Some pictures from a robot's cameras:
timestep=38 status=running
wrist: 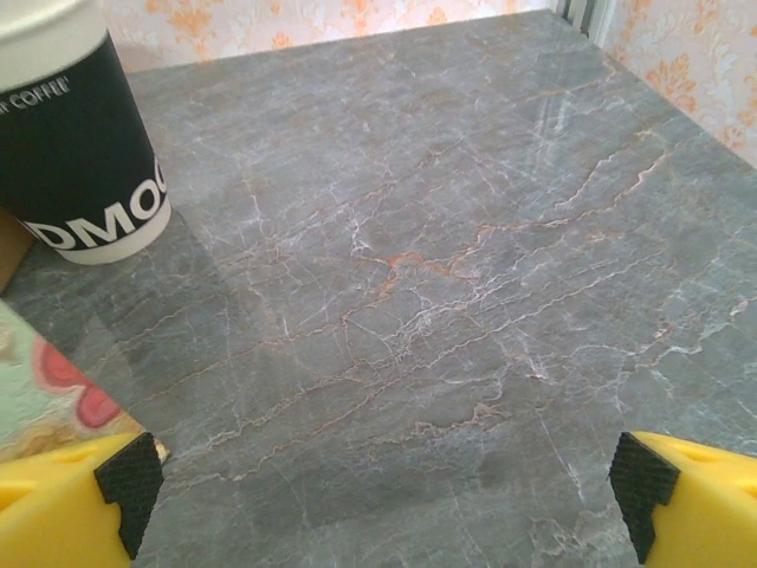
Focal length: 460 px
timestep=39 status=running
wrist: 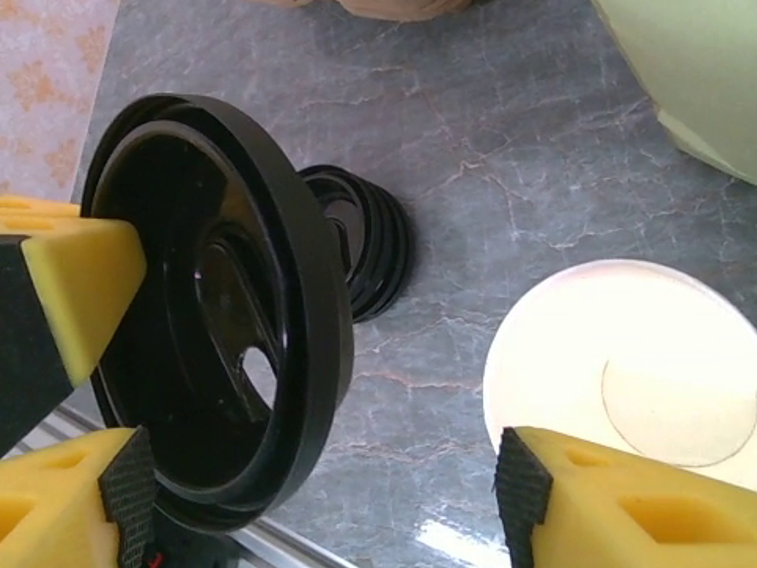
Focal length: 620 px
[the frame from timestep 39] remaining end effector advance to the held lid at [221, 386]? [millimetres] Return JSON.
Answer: {"answer_mm": 52}
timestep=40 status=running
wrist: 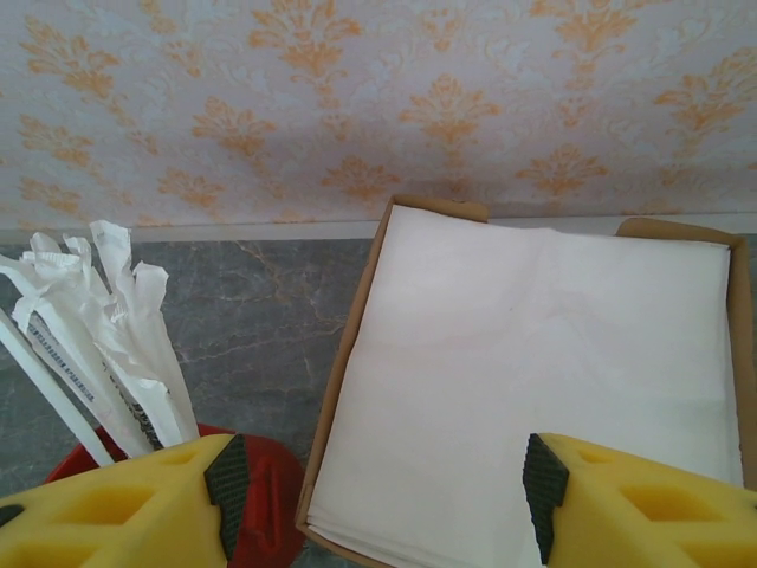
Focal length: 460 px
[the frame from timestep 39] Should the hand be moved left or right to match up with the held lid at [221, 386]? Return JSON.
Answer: {"answer": "left"}
